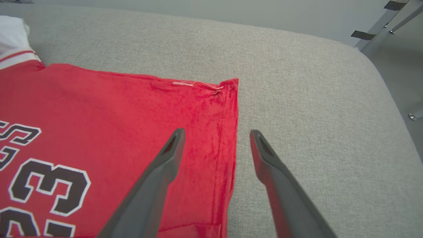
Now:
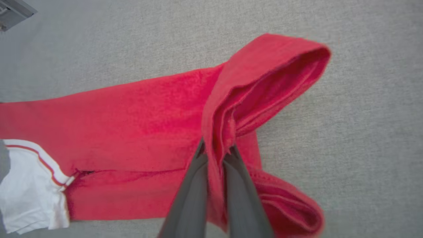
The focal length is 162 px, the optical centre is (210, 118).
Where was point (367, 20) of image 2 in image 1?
[323, 162]
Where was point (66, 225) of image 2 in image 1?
out of view
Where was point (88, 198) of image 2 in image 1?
out of view
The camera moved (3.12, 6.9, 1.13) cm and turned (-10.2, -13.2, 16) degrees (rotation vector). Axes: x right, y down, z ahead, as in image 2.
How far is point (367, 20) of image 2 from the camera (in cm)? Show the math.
Same point in image 1: (323, 162)
Lens distortion: too large to triangulate
Depth ≈ 14.4 cm
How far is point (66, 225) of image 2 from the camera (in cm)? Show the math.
Same point in image 1: out of view, so can't triangulate
Depth ≈ 16.7 cm
